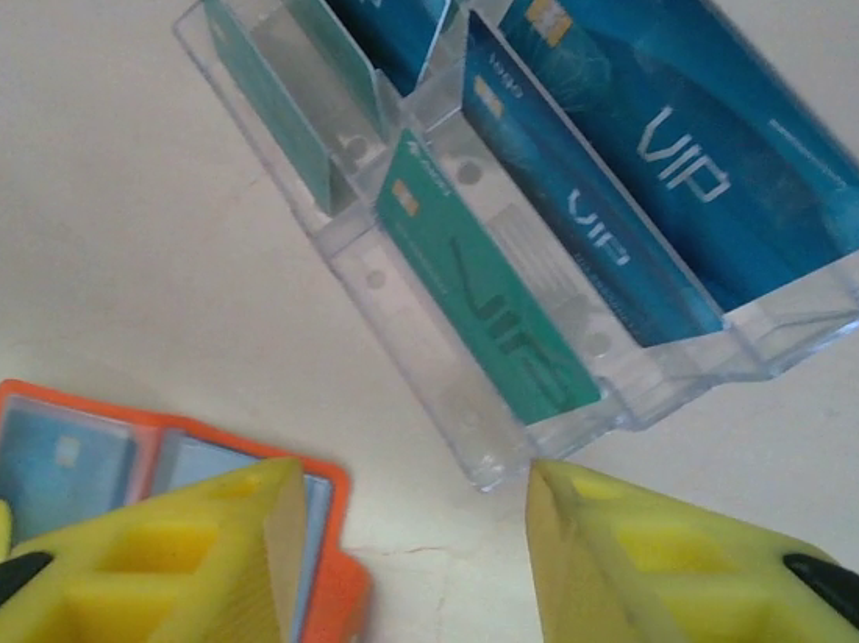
**What is the remaining forward travel for the fingers to reach the card holder at pixel [341, 581]?
(1) 0.114 meters (2) 0.079 meters**
(2) 0.079 meters

**For alignment with the card holder at pixel [341, 581], what lateral step should the arm take?
(1) right by 0.026 meters (2) left by 0.026 meters**
(2) left by 0.026 meters

**Estimate the vertical offset, in the end effector's frame, from the end-effector axis to the card holder at pixel [341, 581].
(1) up by 0.130 meters (2) down by 0.130 meters**
(2) down by 0.130 meters

